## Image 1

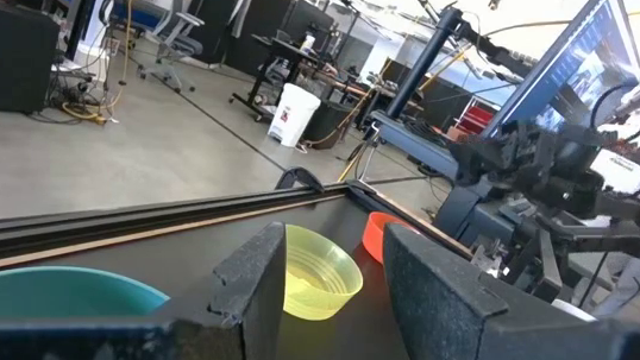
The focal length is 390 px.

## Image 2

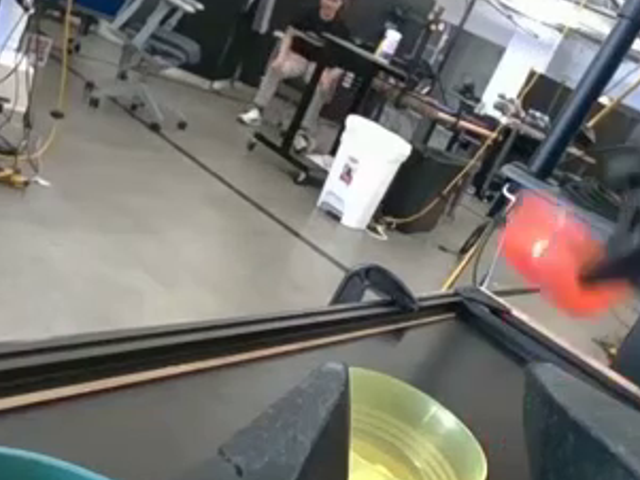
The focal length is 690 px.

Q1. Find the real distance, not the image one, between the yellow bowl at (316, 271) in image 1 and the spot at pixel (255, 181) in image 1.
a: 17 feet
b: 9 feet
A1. b: 9 feet

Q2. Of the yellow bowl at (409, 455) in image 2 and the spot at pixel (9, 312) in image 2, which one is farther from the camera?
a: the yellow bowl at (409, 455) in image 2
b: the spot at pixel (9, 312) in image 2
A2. b: the spot at pixel (9, 312) in image 2

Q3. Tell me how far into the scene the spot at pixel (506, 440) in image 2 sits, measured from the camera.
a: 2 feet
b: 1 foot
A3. a: 2 feet

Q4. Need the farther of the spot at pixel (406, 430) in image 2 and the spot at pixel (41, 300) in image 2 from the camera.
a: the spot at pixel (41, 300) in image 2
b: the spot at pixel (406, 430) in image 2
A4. a: the spot at pixel (41, 300) in image 2

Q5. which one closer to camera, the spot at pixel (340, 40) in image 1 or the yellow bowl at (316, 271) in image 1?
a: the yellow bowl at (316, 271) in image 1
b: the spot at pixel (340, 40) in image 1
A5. a: the yellow bowl at (316, 271) in image 1

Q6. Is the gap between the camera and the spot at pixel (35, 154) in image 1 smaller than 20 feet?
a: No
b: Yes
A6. b: Yes

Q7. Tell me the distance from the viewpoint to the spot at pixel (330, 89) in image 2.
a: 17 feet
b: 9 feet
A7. a: 17 feet

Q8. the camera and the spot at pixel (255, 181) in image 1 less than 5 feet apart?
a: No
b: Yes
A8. a: No

